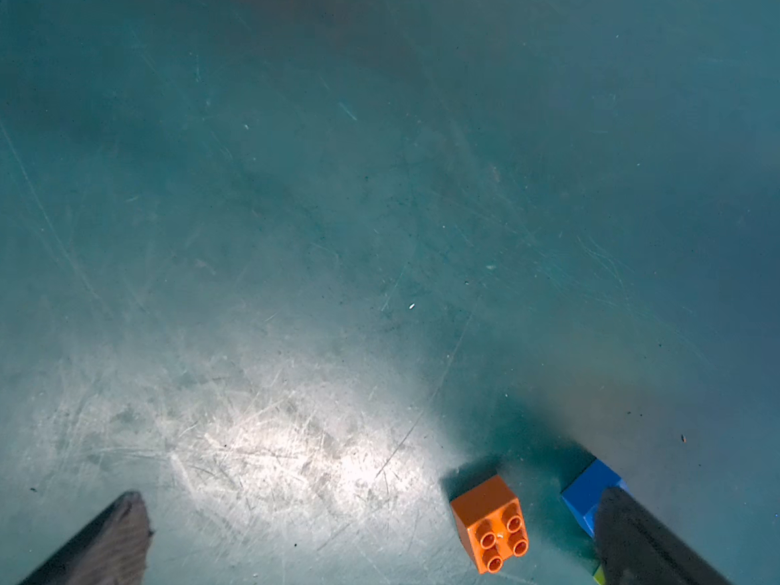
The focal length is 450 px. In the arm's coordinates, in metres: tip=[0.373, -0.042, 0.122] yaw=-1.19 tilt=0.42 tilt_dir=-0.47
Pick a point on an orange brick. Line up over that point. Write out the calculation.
Orange brick: at (491, 522)
Spot straight below the gripper: (293, 305)
Error right in the picture ≈ 0.096 m
Error up in the picture ≈ -0.116 m
Picture right, in the arm's axes = (cos(yaw), sin(yaw)) = (cos(-1.19), sin(-1.19)) = (0.372, -0.928)
Picture up, in the arm's axes = (-sin(yaw), cos(yaw)) = (0.928, 0.372)
Move = error right × picture right + error up × picture up = 0.096 × (0.372, -0.928) + (-0.116) × (0.928, 0.372) = (-0.072, -0.132) m
Goal = tip + move = (0.373, -0.042) + (-0.072, -0.132) = (0.301, -0.174) m
Length of the move = √((-0.072)² + (-0.132)²) = 0.150 m
Already lined up (within 0.02 m)? 0.150 ≥ 0.02, so no
